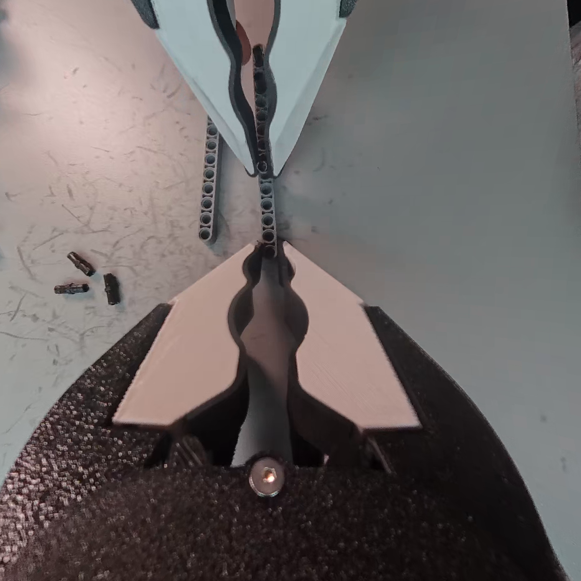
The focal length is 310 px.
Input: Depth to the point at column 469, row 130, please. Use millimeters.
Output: approx. 157 millimeters
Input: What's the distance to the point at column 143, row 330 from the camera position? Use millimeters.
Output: approx. 84 millimeters
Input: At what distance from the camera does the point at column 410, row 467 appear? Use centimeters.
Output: approx. 6.0 centimeters
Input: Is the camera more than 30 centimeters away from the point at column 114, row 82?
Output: nope
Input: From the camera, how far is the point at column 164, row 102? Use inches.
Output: approx. 6.6 inches
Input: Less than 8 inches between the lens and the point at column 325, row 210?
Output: yep
